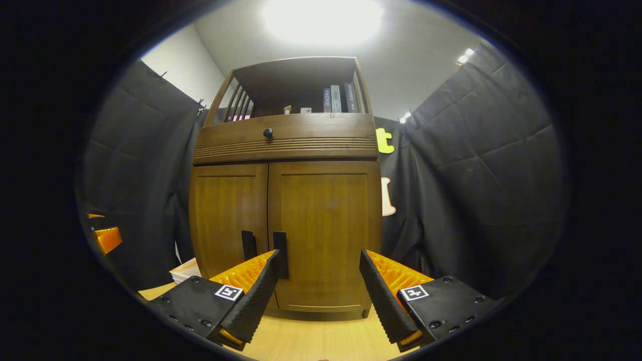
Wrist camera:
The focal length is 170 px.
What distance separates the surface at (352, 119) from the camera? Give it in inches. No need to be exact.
16
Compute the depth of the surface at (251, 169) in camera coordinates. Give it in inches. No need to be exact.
15
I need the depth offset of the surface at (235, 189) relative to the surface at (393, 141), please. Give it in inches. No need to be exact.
-38
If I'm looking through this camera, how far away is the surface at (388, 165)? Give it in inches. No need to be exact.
50
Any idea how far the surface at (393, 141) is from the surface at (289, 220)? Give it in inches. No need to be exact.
53
